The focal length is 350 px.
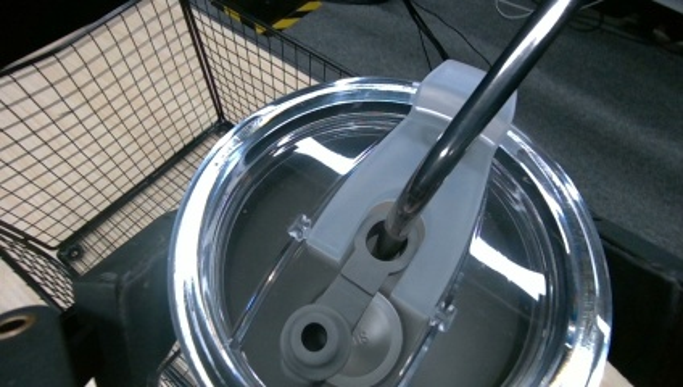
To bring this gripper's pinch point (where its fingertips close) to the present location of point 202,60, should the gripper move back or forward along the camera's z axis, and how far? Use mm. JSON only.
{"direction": "forward", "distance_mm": 212}

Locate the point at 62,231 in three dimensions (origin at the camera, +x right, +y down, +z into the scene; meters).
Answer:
(-0.255, 0.035, 0.318)

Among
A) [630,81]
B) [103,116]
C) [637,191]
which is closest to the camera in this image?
[103,116]

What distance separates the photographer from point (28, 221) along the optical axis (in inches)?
12.44

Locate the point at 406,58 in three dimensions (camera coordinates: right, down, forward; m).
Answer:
(0.262, -0.533, 1.389)

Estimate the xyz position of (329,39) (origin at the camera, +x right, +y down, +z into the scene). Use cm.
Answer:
(-4.6, -61.9, 140.7)

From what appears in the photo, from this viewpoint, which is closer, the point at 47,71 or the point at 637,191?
the point at 47,71

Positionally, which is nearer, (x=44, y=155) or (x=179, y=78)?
(x=44, y=155)

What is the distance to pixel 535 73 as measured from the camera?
1.426 meters

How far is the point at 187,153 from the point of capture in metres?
0.368

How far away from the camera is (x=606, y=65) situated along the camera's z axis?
1.494 metres

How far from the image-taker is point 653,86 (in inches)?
57.04

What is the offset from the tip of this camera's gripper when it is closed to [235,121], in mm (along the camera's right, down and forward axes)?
(-128, -88, 285)

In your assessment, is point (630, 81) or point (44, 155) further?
point (630, 81)

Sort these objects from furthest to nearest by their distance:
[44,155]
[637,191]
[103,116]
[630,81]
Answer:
[630,81]
[637,191]
[103,116]
[44,155]

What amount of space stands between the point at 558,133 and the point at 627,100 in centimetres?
39.7

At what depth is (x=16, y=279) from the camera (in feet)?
0.970

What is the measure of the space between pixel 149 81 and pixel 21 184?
169 millimetres

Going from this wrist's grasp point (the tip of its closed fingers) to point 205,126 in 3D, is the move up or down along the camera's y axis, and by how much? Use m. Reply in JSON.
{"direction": "up", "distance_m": 0.081}

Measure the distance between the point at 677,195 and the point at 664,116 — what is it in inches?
15.13

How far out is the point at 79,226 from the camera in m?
0.322

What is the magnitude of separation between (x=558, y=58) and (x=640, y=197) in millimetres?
676

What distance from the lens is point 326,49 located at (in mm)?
1377

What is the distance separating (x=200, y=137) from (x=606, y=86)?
5.465 ft

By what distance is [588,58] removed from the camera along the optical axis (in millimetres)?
1504

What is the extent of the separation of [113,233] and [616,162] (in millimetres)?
1500

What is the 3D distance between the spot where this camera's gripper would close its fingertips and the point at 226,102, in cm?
34.9
